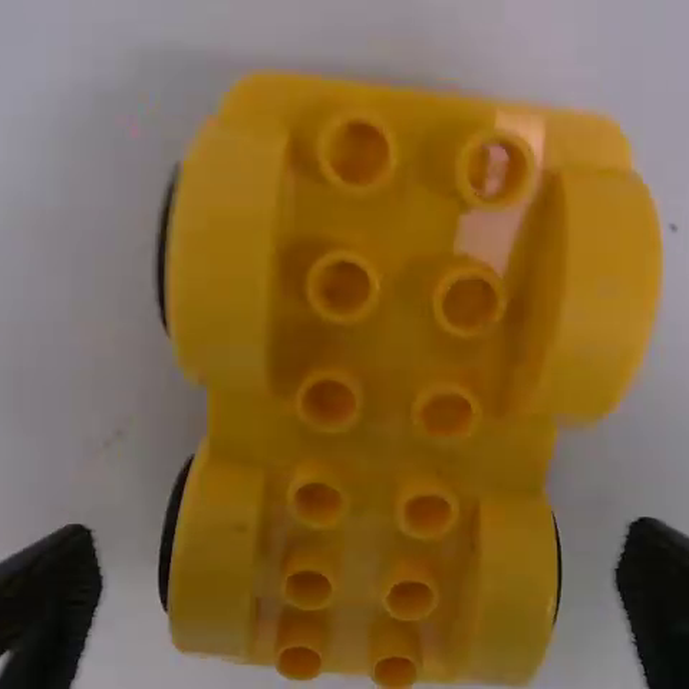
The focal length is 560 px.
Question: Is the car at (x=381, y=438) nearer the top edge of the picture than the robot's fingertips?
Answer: Yes.

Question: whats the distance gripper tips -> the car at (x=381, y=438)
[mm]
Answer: Straight-line range from the fingertips to the car at (x=381, y=438): 28 mm.

